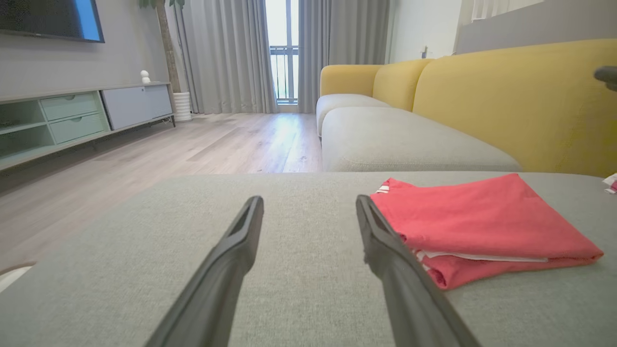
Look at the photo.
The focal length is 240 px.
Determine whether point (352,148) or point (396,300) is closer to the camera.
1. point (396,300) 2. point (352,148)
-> 1
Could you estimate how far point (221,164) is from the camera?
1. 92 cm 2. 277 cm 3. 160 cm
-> 3
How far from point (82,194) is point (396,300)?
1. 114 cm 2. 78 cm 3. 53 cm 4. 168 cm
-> 4
